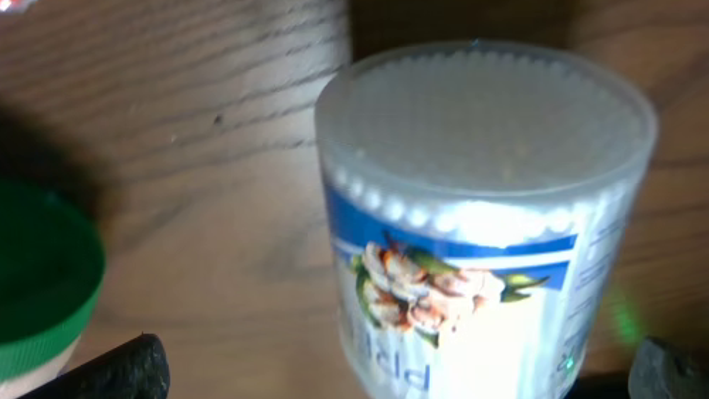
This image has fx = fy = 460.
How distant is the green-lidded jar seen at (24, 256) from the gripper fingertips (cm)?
Around 12.9cm.

